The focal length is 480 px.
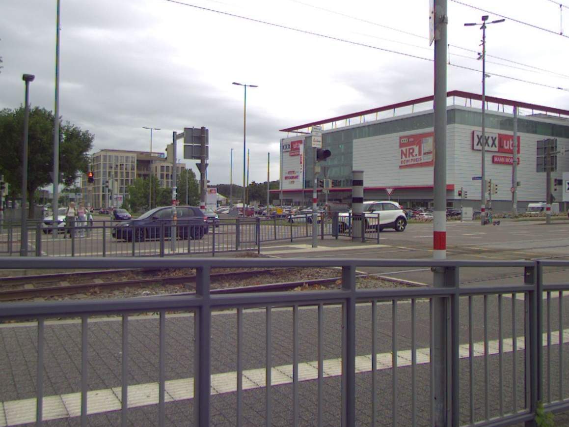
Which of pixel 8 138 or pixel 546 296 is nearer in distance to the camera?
pixel 546 296

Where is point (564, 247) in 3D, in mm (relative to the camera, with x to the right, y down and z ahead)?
(8150, 945, 15049)

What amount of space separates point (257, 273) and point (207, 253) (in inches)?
105

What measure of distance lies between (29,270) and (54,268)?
50cm

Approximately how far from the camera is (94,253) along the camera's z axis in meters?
12.5

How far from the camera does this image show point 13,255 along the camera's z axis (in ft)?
37.2

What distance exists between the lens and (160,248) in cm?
1369

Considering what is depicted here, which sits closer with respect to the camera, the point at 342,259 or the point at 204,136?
the point at 342,259

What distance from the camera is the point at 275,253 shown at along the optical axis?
12.6 metres

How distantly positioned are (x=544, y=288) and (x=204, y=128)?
80.5 ft

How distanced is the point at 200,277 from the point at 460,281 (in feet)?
15.5

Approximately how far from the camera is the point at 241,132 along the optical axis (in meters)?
43.7

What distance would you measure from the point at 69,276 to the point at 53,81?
1677 centimetres

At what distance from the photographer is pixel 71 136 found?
1749 inches

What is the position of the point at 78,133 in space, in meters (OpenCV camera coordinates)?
(-20.25, -7.51, 45.63)

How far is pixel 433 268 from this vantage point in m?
10.4

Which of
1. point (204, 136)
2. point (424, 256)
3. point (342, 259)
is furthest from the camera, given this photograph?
point (204, 136)

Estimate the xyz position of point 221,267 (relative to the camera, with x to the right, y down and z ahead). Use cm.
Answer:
(-146, 118, 1095)

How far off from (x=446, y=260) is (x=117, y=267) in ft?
24.3

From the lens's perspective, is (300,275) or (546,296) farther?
(300,275)

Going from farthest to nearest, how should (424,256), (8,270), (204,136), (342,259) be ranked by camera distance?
(204,136) → (424,256) → (342,259) → (8,270)

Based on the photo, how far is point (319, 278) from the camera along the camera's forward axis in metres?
9.19

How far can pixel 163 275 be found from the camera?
29.7 ft
